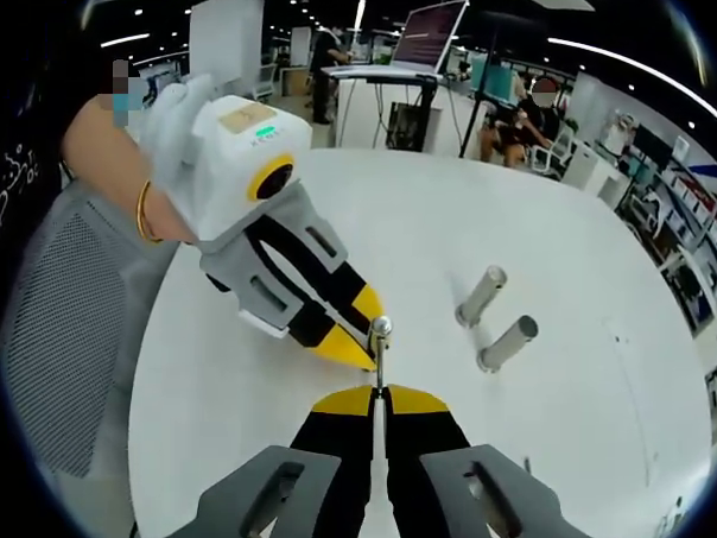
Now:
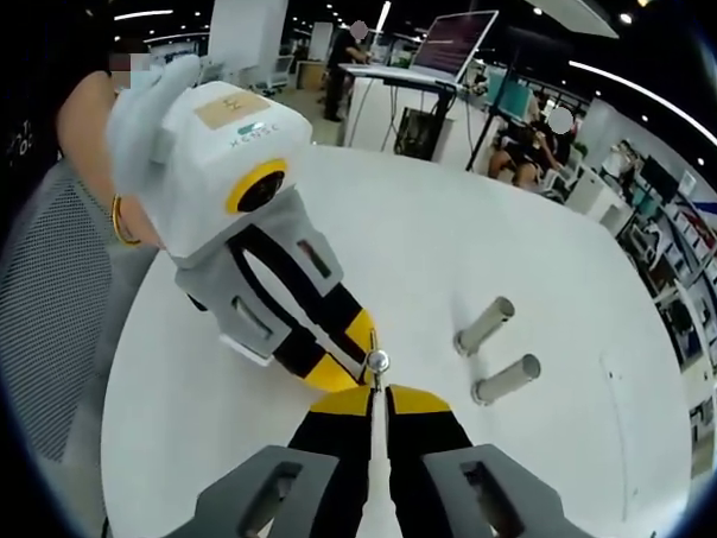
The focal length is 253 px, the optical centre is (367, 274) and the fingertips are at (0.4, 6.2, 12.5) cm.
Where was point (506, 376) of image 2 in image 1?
[506, 339]
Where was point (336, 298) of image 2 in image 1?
[342, 275]
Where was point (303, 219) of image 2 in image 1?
[308, 207]
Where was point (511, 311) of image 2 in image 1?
[503, 278]
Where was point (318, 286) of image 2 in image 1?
[326, 265]
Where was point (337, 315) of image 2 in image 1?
[344, 290]
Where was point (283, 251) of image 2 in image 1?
[293, 236]
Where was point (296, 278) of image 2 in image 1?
[305, 259]
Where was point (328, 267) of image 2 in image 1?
[334, 248]
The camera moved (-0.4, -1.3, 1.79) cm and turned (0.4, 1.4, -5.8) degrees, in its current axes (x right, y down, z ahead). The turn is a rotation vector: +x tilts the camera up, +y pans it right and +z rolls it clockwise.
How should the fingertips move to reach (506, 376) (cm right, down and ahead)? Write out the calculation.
Match in image 1: (506, 339)
Lens distortion: too large to triangulate
Estimated depth: about 14.9 cm
Right of the camera: about 9.9 cm
Down from the camera: about 7.2 cm
Offset = (right, down, depth) - fingertips = (9.9, 7.2, 14.9) - (0.4, 6.2, 12.5) = (9.5, 1.0, 2.4) cm
If I closed now, would that point be between the fingertips? no
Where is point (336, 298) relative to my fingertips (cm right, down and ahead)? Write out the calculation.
Match in image 1: (342, 275)
Lens distortion: small
Without the rotation = (342, 275) rotated by (-0.4, -1.4, 5.8) degrees = (336, 274)
Shift in y = 274 - 298 = -24 px
Pixels from centre = 274 - 274 = 0 px
Depth = (focal length * move down - pixels from centre * move ahead) / shift = (253 * (-1.3) - 0 * 1.79) / (-24) = (-328.9 - 0) / (-24) = -328.9 / (-24) = 13.7 cm
Right of the camera = (x - centre x) * depth / focal length = (336 - 367) * 13.7 / 253 = -1.7 cm
Down from the camera = (y - centre y) * depth / focal length = (298 - 274) * 13.7 / 253 = 1.3 cm
Offset = (right, down, depth) - fingertips = (-1.7, 1.3, 13.7) - (0.4, 6.2, 12.5) = (-2.1, -4.9, 1.2) cm
If I closed now, would that point be between the fingertips? no
